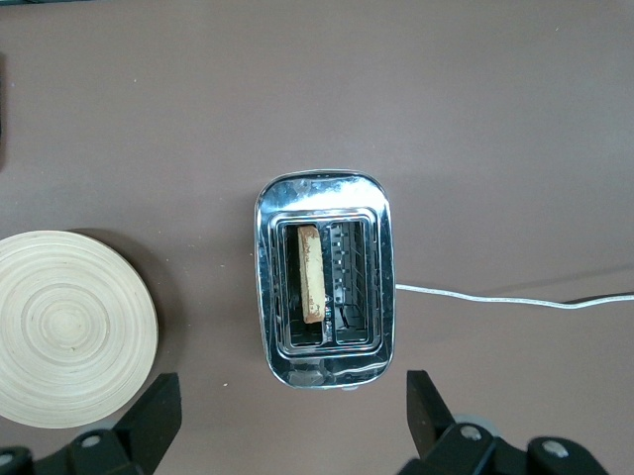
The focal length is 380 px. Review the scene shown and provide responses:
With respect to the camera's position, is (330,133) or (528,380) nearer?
(330,133)

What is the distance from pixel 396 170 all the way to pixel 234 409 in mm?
470

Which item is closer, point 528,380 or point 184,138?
point 184,138

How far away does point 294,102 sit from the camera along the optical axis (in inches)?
23.09

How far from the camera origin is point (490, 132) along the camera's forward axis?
23.66 inches

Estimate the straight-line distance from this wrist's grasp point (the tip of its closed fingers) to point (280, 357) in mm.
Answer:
288

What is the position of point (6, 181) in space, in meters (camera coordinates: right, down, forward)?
(-0.481, -0.088, 0.583)

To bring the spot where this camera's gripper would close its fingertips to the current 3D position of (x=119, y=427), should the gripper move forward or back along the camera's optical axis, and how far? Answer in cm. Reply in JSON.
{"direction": "back", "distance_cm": 4.9}

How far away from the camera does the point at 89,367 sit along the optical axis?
1.934 feet

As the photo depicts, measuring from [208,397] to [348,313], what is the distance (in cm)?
29.6

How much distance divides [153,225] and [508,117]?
1.915 feet

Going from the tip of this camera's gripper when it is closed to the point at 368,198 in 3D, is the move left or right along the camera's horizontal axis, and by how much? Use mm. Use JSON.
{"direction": "right", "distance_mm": 64}

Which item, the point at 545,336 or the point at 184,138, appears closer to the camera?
the point at 184,138

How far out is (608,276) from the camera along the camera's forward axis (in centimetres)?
63.1

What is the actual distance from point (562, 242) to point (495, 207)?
128 mm

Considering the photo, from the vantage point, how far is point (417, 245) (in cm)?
61.4

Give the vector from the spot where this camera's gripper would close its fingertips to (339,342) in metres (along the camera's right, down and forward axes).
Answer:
(0.034, 0.060, 0.277)

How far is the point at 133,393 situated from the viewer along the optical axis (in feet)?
1.883

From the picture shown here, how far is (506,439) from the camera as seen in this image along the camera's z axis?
2.140ft

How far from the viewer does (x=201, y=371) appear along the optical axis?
622 millimetres

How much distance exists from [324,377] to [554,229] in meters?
0.453

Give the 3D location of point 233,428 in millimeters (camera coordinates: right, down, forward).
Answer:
(-143, 316, 634)

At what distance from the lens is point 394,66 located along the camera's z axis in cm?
58.7

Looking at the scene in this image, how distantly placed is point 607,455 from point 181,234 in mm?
816

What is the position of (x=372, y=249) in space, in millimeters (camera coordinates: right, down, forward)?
(60, 12, 434)
